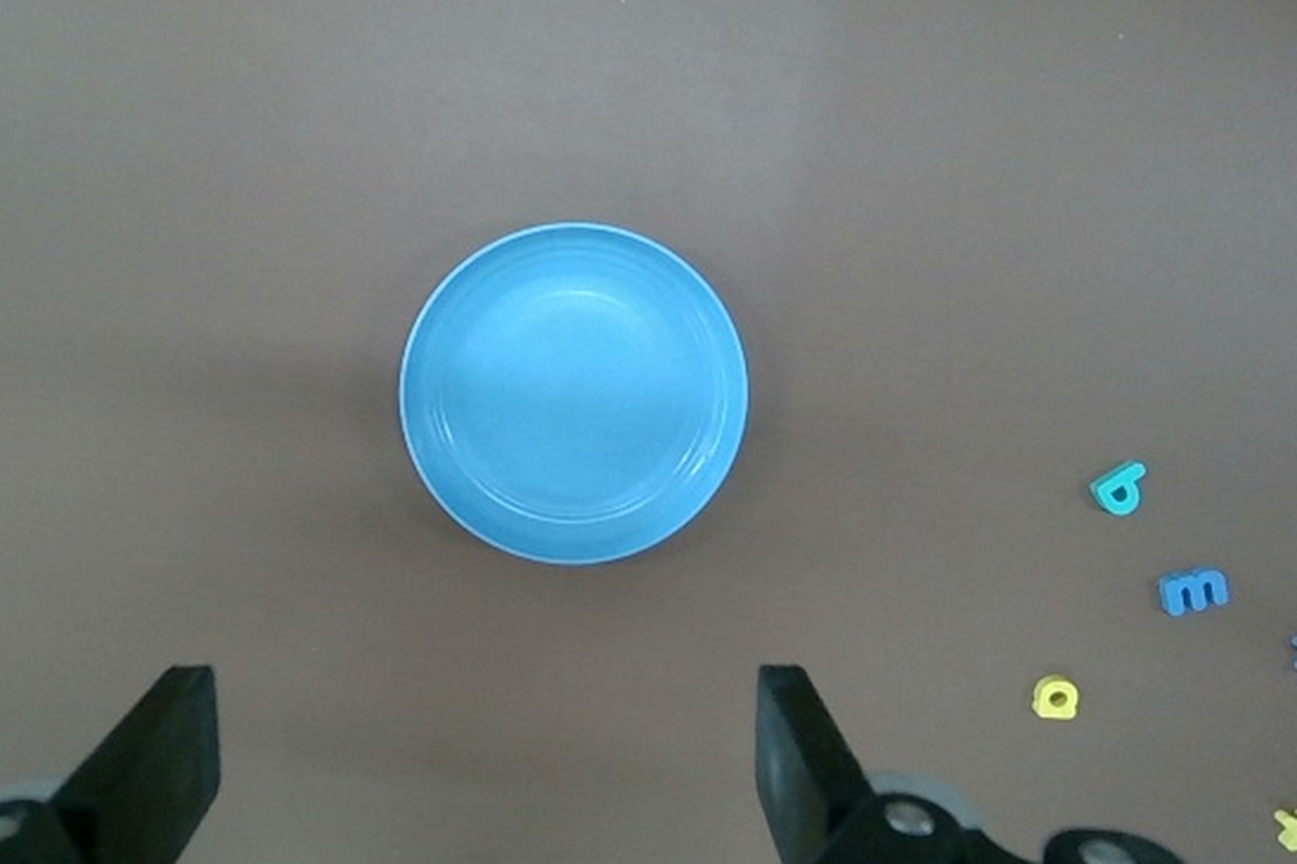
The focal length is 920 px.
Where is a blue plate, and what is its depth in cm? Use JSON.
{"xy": [573, 394], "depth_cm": 53.9}
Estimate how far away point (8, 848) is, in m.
0.100
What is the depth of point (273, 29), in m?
0.516
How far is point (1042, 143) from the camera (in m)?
0.526
